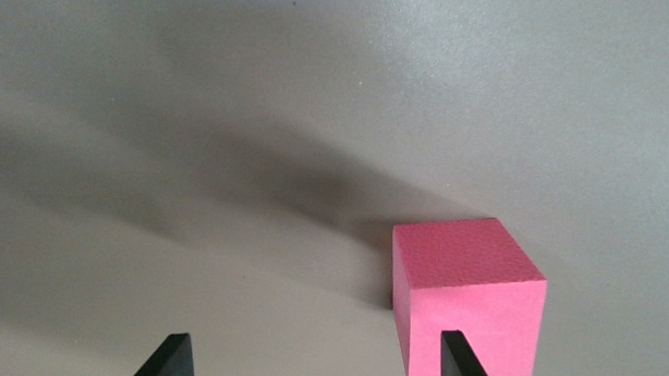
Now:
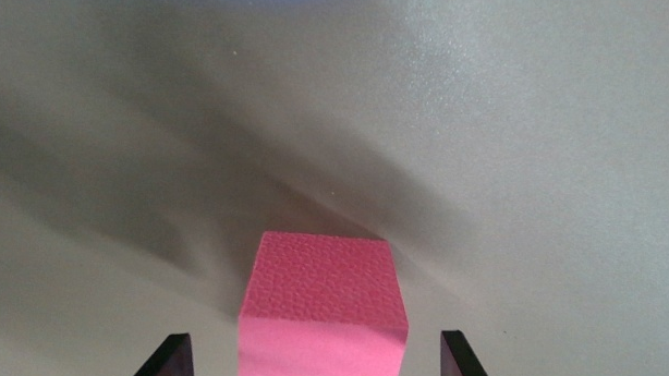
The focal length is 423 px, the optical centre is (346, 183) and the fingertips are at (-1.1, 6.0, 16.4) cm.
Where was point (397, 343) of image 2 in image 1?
[537, 295]
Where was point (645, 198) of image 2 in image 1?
out of view
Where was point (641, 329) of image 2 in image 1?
out of view
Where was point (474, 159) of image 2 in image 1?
[564, 137]
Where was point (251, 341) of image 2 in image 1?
[420, 309]
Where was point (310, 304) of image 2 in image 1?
[460, 273]
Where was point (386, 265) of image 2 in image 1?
[505, 236]
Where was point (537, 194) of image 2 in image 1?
[624, 158]
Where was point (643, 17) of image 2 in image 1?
out of view
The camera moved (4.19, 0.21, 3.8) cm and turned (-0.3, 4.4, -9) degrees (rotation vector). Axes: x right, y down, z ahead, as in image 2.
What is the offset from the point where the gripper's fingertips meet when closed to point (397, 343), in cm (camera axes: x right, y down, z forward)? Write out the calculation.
In image 1: (537, 295)
Lens distortion: small
Without the rotation = (537, 295) rotated by (0.3, -4.4, 9) degrees = (480, 315)
Disparity in x = 480 − 397 = 83 px
Pixels from centre = 480 − 346 = 134 px
Depth = (focal length × move right − pixels from centre × move ahead) ÷ disparity = (423 × 4.19 − 134 × 3.8) ÷ 83 = (1772.37 − 509.2) ÷ 83 = 1263.17 ÷ 83 = 15.2 cm
Right of the camera = (x − centre x) × depth ÷ focal length = (397 − 346) × 15.2 ÷ 423 = 1.8 cm
Down from the camera = (y − centre y) × depth ÷ focal length = (343 − 183) × 15.2 ÷ 423 = 5.7 cm
From the fingertips = (right, down, depth) − fingertips = (1.8, 5.7, 15.2) − (-1.1, 6.0, 16.4) = (2.9, -0.3, -1.2) cm
Would closing now pinch that exact spot? maybe
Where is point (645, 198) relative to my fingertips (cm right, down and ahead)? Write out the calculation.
In image 1: out of view, so can't triangulate
Estimated depth ≈ 20.1 cm
Right of the camera ≈ 14.4 cm
Down from the camera ≈ 0.7 cm
From the fingertips = (right, down, depth) − fingertips = (14.4, 0.7, 20.1) − (-1.1, 6.0, 16.4) = (15.5, -5.3, 3.7) cm
Would closing now pinch that exact spot? no
